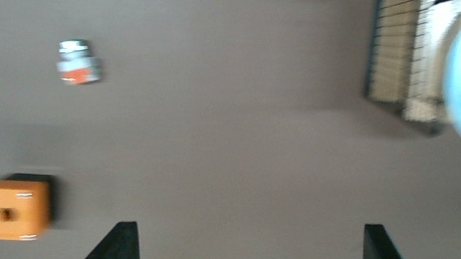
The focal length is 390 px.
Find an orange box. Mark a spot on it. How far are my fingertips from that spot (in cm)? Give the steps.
Where the fingertips would meet: at (250, 245), depth ≈ 16.4 cm
Orange box: at (14, 207), depth ≈ 55.0 cm
Ahead = object depth - fingertip depth = 55.0 - 16.4 = 38.6 cm
Right of the fingertips ≈ -36.1 cm
Down from the fingertips ≈ 9.3 cm
Total distance = √(ahead² + right² + down²) = √(38.6² + (-36.1)² + 9.3²) = 53.7 cm
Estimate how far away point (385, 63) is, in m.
0.561
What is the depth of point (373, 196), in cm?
61.6
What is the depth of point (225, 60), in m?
0.580
